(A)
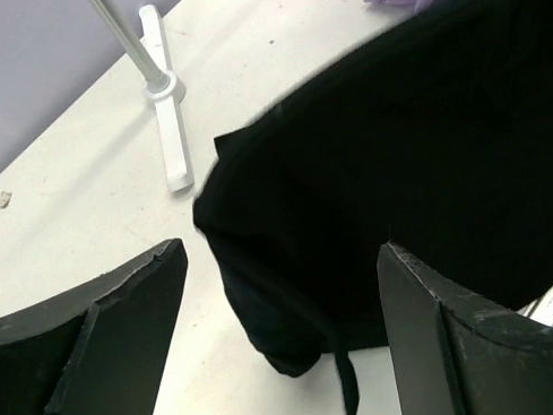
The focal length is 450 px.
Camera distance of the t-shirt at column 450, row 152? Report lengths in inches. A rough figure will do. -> 9 in
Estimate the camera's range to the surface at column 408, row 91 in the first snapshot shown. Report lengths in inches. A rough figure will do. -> 7 in
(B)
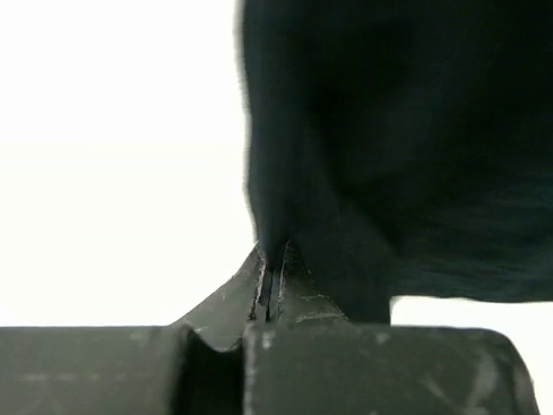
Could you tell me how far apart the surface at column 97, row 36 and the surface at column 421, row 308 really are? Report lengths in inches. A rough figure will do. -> 19 in
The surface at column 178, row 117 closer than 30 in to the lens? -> yes
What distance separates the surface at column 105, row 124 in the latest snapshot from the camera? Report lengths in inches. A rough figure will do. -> 20 in
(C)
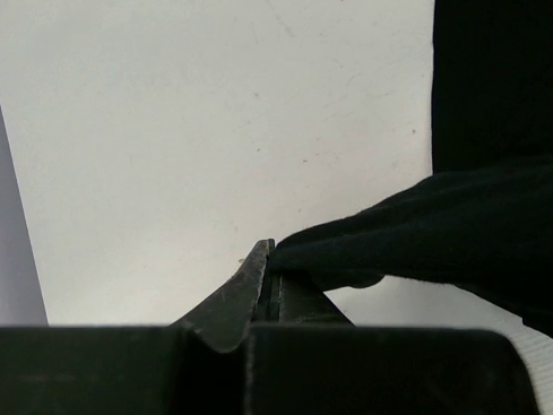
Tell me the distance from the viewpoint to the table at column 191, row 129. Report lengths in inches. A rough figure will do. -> 17 in
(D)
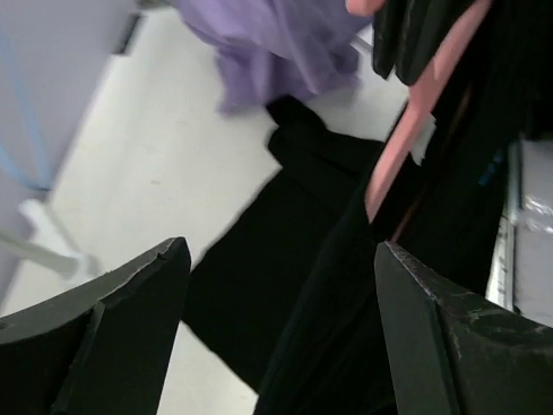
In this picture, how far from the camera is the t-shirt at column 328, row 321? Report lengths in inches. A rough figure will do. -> 8 in
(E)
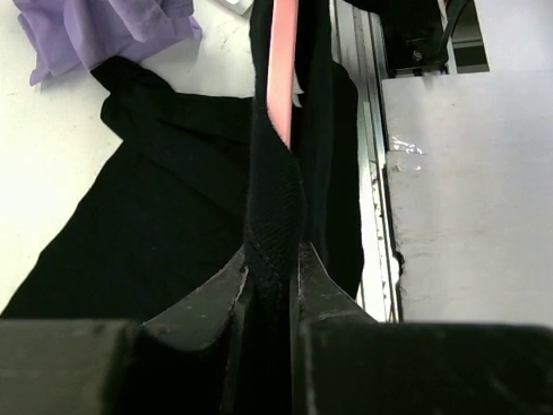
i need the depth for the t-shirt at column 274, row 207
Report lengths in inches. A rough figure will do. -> 5 in
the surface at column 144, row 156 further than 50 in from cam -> no
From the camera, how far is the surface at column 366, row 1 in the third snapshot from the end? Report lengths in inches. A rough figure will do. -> 15 in
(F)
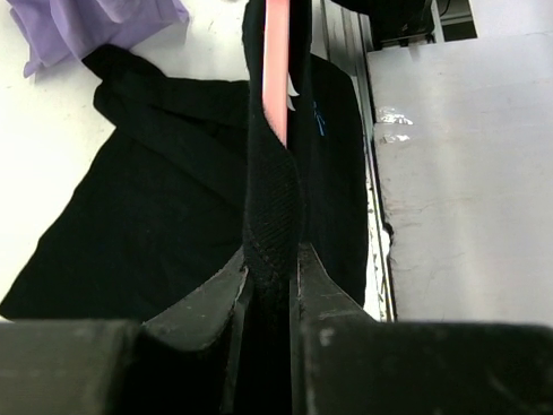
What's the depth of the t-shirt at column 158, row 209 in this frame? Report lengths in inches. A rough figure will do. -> 20 in
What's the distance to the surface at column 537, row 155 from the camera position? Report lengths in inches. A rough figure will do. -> 17 in
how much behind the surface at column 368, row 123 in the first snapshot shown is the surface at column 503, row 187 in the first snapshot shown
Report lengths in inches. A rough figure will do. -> 3 in
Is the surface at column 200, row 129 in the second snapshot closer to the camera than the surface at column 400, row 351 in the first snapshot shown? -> no
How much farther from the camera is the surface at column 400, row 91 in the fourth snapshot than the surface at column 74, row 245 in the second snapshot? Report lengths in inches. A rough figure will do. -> 5 in
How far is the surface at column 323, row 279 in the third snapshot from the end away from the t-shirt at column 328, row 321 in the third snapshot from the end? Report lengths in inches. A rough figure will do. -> 1 in
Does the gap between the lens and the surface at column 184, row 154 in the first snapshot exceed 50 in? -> no
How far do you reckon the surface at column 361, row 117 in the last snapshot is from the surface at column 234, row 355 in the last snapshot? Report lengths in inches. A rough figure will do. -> 17 in
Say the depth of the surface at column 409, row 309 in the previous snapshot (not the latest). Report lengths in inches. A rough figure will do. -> 17 in
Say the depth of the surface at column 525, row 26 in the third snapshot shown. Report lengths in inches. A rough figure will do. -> 13 in
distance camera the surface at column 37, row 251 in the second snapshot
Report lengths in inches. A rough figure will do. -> 19 in
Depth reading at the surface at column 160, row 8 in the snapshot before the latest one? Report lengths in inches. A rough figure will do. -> 14 in
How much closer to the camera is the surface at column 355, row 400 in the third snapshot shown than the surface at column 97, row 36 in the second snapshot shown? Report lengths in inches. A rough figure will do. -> 21 in
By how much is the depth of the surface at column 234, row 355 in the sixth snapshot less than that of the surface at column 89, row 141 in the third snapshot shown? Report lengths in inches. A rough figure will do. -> 16 in
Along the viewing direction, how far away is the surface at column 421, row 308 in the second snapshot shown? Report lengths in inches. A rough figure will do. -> 14 in
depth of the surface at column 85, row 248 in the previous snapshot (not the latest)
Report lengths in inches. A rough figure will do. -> 20 in
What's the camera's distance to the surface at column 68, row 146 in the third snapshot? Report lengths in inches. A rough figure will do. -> 20 in
